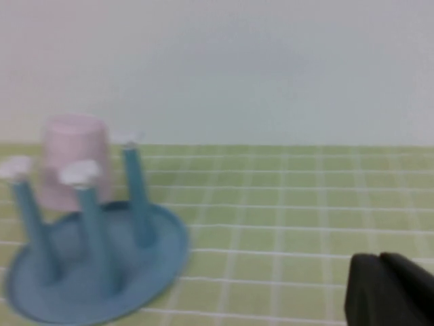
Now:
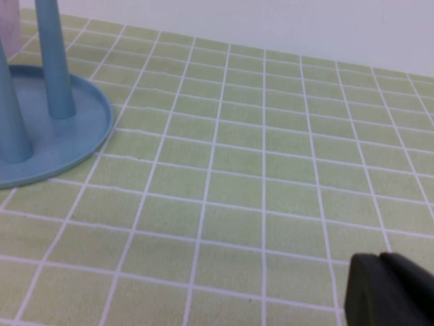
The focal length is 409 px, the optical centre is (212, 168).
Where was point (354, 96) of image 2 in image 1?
[412, 183]
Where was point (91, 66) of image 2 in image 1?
[166, 191]
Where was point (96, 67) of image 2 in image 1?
[170, 191]
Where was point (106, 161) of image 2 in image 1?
[184, 285]
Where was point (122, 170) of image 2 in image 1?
[199, 291]
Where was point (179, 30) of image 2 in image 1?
[237, 141]
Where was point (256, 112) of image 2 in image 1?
[316, 214]
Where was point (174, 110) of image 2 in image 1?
[240, 223]
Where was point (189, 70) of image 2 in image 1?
[250, 180]
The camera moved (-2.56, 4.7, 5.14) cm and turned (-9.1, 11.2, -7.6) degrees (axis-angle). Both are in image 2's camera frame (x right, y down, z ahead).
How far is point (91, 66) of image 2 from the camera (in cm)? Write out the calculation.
Match in image 1: (166, 191)
Lens distortion: small
Without the rotation = (166, 191) rotated by (9.1, -11.2, 7.6) degrees = (83, 113)
Parallax in y = 113 - 66 = 47 px
Pixels from centre = 113 - 168 = -55 px
Depth = (focal length × move down - pixels from centre × move ahead) / parallax = (409 × 4.7 - (-55) × 5.14) / 47 = (1922.3 - (-282.7)) / 47 = 2205 / 47 = 46.9 cm
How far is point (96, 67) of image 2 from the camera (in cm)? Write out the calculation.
Match in image 1: (170, 191)
Lens distortion: small
Without the rotation = (170, 191) rotated by (9.1, -11.2, 7.6) degrees = (88, 114)
Parallax in y = 114 - 67 = 47 px
Pixels from centre = 114 - 168 = -54 px
Depth = (focal length × move down - pixels from centre × move ahead) / parallax = (409 × 4.7 - (-54) × 5.14) / 47 = (1922.3 - (-277.56)) / 47 = 2199.86 / 47 = 46.8 cm
